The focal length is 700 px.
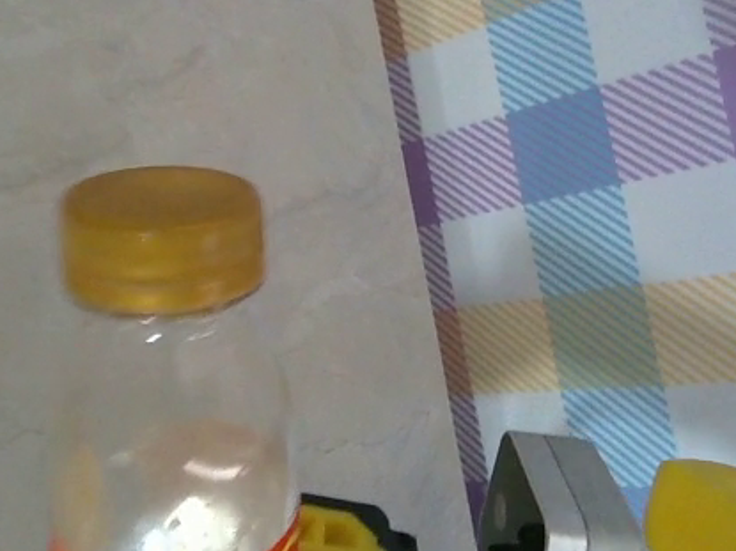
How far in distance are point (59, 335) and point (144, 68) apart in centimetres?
17.2

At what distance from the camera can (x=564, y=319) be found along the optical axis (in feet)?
2.170

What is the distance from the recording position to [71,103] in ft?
1.182

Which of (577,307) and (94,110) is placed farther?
(577,307)

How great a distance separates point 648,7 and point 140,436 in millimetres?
594

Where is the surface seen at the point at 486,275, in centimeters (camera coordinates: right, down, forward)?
(11.4, -0.1, 69.8)

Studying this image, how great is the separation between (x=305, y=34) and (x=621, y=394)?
41.2 centimetres

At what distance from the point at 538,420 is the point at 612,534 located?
21.31 inches

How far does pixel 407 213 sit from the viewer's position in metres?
0.639

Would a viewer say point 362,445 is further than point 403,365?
No

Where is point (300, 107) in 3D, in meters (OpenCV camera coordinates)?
(-0.052, -0.130, 0.530)

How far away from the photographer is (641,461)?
641 millimetres

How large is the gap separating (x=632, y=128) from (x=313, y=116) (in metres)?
0.275

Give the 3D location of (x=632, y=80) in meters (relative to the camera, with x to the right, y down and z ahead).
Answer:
(0.222, -0.166, 0.606)

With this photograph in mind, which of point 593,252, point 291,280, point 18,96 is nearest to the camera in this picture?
point 18,96

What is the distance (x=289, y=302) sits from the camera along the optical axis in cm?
48.8

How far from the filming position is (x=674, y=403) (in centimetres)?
62.0

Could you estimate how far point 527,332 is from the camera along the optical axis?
26.85 inches

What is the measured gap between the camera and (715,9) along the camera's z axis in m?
0.567

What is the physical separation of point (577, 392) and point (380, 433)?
211 millimetres

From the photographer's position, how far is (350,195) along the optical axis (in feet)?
1.867

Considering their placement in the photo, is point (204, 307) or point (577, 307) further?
point (577, 307)

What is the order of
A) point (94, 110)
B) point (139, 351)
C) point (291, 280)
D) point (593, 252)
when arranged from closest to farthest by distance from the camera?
point (139, 351) → point (94, 110) → point (291, 280) → point (593, 252)
